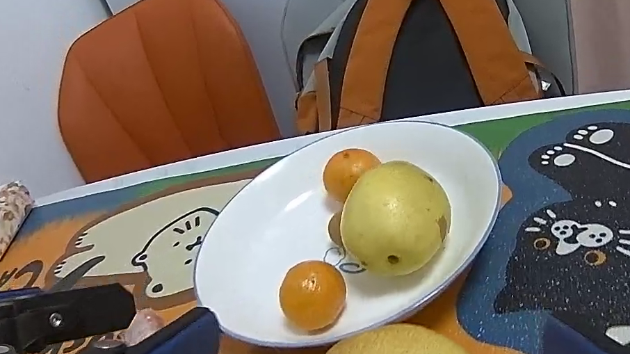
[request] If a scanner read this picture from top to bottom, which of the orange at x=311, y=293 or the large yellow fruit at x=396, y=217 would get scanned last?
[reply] the orange
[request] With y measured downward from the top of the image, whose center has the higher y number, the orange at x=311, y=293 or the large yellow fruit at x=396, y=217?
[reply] the orange
